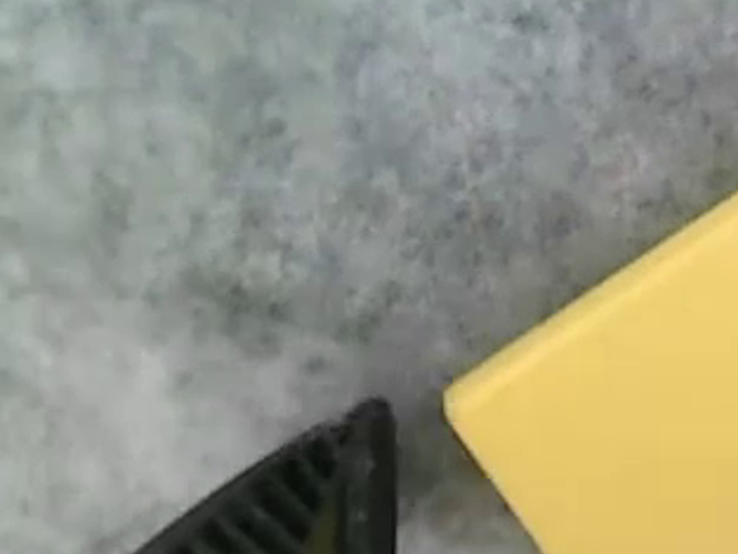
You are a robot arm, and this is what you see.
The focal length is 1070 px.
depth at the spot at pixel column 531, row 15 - 11 cm
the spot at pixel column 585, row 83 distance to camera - 11 cm
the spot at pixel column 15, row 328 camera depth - 12 cm
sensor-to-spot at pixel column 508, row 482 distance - 11 cm
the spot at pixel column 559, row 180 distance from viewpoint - 11 cm
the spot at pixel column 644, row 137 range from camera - 11 cm
